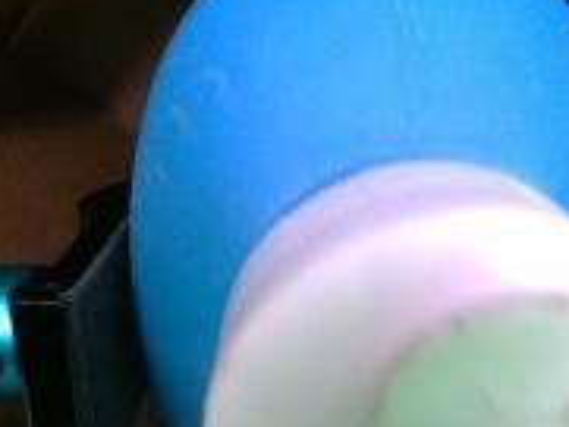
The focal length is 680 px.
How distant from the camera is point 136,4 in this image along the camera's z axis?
0.712ft

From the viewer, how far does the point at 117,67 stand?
8.79 inches

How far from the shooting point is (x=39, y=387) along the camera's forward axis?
0.237 feet

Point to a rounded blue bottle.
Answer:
(385, 117)

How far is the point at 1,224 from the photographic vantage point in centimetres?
11.9

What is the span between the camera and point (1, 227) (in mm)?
117

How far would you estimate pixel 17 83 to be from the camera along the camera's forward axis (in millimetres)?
191

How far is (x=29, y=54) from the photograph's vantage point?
216mm

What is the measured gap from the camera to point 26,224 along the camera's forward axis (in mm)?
123
